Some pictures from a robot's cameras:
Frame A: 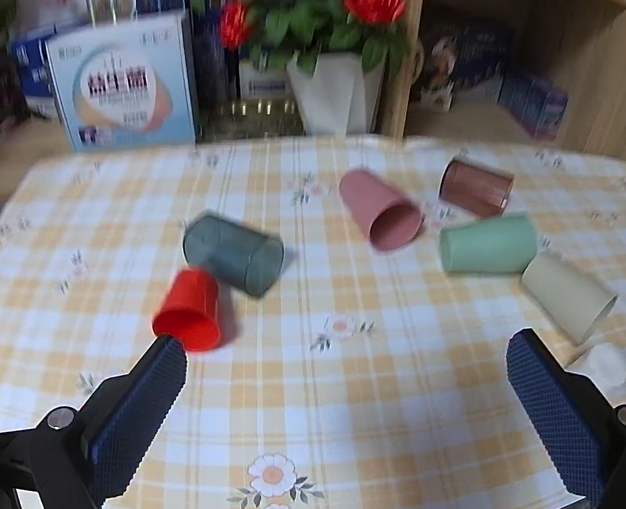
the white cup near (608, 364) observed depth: 28 cm
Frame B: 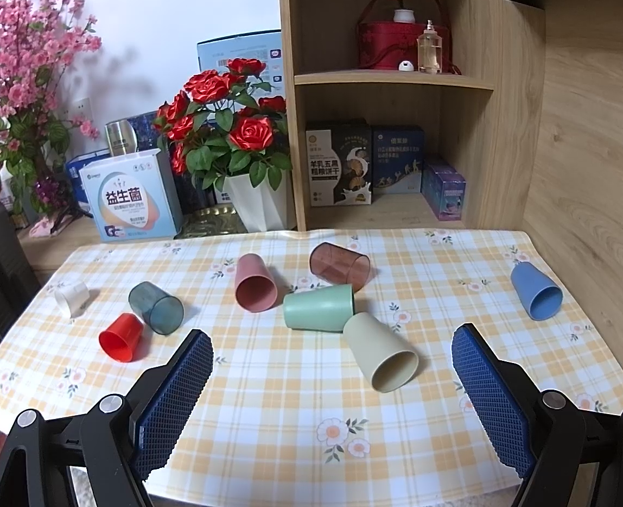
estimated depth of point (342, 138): 85 cm
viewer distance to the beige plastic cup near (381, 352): 39 cm
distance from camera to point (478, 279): 59 cm
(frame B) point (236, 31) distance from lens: 83 cm
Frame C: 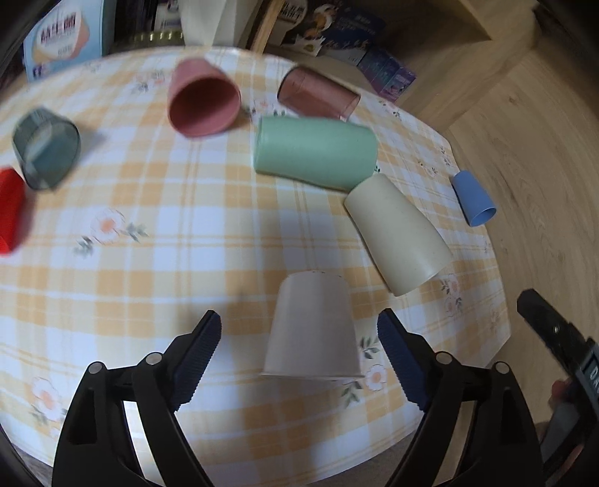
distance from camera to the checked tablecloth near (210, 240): 17 cm
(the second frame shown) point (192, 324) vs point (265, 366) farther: point (192, 324)
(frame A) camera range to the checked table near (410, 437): 32 cm
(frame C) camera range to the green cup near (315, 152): 18 cm
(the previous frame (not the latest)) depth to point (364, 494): 30 cm
